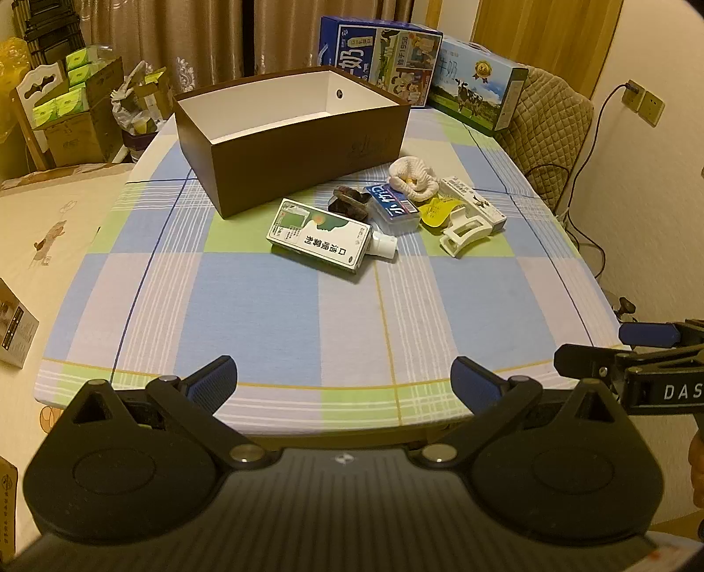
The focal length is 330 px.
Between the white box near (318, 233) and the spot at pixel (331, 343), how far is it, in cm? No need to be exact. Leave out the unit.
13
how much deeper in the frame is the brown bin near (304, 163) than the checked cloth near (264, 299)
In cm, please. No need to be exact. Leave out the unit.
10
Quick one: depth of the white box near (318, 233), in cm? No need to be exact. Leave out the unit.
38
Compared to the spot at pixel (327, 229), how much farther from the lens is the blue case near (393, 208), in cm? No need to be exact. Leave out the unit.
6
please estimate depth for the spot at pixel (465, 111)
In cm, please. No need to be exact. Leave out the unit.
73
